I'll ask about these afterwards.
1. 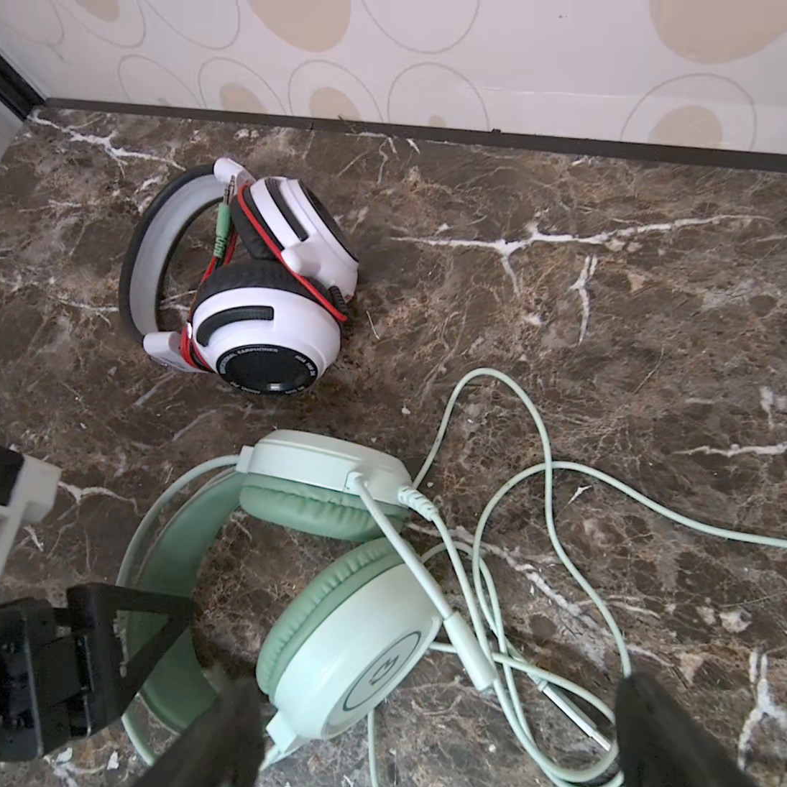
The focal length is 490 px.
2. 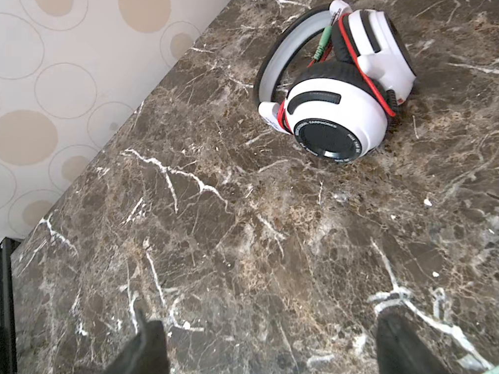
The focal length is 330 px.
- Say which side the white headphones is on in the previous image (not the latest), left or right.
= left
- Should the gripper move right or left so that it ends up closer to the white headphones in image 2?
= right
